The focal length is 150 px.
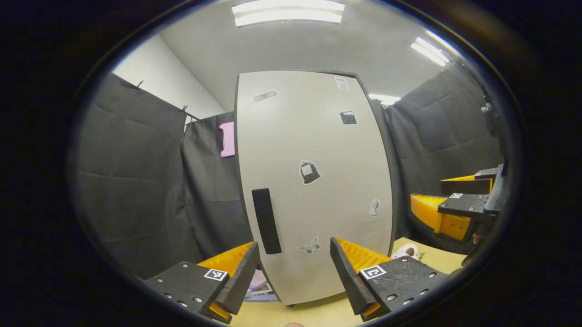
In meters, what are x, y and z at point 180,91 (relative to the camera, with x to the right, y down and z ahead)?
(-1.500, -1.123, 1.285)

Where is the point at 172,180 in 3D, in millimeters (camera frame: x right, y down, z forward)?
(-863, 124, 793)

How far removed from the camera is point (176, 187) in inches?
31.90

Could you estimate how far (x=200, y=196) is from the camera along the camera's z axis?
89.0cm

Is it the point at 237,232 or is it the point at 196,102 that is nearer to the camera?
the point at 237,232

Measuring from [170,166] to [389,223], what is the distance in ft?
4.214

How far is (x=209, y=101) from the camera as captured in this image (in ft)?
7.136

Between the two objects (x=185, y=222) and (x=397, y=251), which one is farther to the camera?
(x=185, y=222)

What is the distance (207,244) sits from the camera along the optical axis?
0.793 m

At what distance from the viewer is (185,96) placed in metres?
1.433

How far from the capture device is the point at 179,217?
2.406 feet

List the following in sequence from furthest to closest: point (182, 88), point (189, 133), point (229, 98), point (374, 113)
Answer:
point (229, 98) → point (182, 88) → point (189, 133) → point (374, 113)

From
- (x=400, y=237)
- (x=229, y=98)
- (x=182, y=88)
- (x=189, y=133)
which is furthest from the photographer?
(x=229, y=98)

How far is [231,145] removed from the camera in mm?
1048

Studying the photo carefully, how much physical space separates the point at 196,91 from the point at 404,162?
9.457ft

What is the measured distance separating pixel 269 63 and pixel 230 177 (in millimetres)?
1937

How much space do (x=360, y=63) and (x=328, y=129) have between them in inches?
88.59

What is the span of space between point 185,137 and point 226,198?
721 mm

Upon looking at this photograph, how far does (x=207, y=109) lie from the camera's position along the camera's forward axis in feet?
6.792

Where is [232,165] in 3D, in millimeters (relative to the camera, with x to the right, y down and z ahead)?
(-430, 4, 1004)

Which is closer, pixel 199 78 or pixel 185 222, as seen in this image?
pixel 185 222

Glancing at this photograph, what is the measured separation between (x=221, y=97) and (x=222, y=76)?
672 millimetres

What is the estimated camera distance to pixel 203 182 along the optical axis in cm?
92.5
